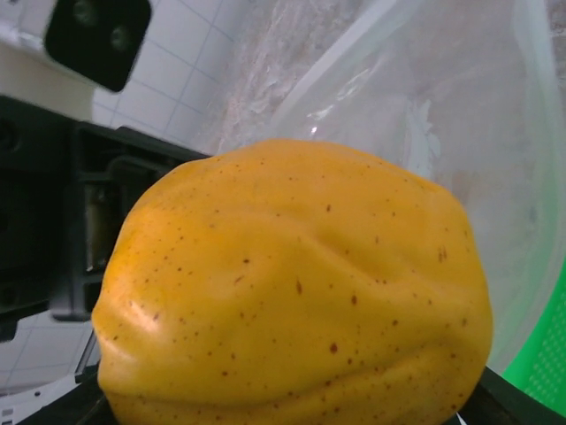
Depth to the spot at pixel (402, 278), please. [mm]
62 mm.

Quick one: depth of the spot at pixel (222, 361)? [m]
0.054 m.

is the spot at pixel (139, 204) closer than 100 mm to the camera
Yes.

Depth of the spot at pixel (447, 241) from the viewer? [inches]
2.6 in.

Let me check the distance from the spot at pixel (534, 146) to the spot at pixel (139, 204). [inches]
13.0 in.

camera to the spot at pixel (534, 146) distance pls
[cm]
29.0 cm.

